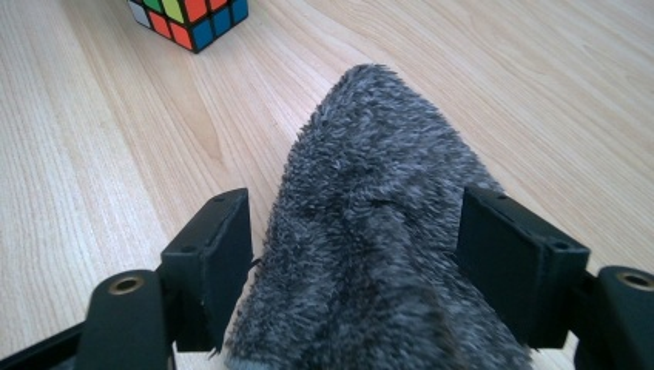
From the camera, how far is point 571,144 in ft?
0.695

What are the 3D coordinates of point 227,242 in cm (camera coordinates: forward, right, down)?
(7.7, -2.3, 1.3)

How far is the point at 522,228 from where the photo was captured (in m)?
0.073

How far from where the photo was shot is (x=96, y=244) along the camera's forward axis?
15.1 centimetres

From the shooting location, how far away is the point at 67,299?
5.47 inches

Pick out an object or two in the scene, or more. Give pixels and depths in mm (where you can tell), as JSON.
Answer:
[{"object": "grey fuzzy cloth", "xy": [370, 154]}, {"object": "cube", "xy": [190, 20], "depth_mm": 198}]

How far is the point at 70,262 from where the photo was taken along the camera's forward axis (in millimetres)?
146

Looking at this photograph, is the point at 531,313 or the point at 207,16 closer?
the point at 531,313

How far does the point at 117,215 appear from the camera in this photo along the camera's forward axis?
0.523 ft

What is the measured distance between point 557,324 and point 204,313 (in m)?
0.074

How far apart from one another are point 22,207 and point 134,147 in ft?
0.183

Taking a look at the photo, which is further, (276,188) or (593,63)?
(593,63)

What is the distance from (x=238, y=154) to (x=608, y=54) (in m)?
0.298

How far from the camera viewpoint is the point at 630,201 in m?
0.193

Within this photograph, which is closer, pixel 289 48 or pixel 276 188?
pixel 276 188

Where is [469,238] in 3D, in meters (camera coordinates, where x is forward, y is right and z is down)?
(0.093, 0.040, 0.015)

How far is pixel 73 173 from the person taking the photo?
16.8cm

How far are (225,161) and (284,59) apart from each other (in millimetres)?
88
